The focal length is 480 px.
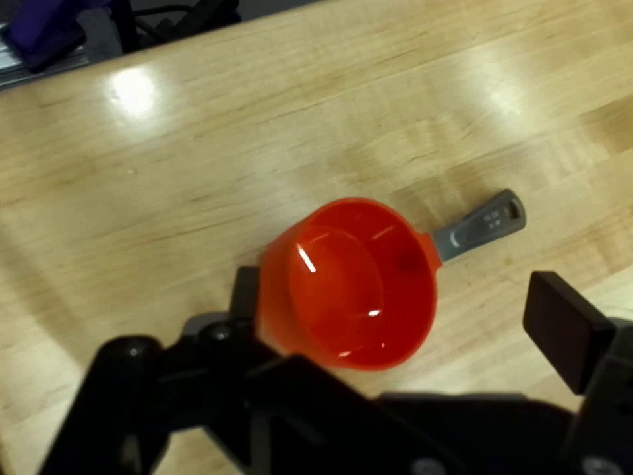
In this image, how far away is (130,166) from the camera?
19.8 centimetres

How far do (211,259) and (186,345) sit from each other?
0.083 metres

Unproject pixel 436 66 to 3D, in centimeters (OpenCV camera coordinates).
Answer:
(5.9, -8.4, 23.9)

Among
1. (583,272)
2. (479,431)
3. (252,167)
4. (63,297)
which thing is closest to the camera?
(479,431)

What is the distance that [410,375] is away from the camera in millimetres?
210

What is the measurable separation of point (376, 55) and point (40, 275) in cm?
17.6

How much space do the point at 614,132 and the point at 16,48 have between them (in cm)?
31.4

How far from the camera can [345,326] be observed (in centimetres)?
19.1

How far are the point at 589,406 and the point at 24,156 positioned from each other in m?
0.204

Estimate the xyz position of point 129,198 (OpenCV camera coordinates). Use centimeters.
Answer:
(-7.6, -1.6, 19.6)

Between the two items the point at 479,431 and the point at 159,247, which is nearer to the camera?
the point at 479,431

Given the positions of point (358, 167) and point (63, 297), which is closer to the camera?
point (63, 297)

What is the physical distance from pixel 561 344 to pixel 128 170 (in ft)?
0.555

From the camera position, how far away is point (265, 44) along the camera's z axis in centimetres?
22.0

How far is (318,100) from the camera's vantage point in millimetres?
222

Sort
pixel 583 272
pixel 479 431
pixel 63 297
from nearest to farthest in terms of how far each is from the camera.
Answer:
pixel 479 431 → pixel 63 297 → pixel 583 272

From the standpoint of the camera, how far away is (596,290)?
0.781 ft

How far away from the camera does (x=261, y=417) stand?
93 millimetres

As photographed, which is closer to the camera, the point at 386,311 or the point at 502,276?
the point at 386,311

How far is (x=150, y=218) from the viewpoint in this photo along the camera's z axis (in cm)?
19.7

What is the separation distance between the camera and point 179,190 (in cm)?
20.1

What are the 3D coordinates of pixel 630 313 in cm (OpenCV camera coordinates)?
(15.4, 3.7, 24.0)

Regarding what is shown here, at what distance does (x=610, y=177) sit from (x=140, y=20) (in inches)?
11.68
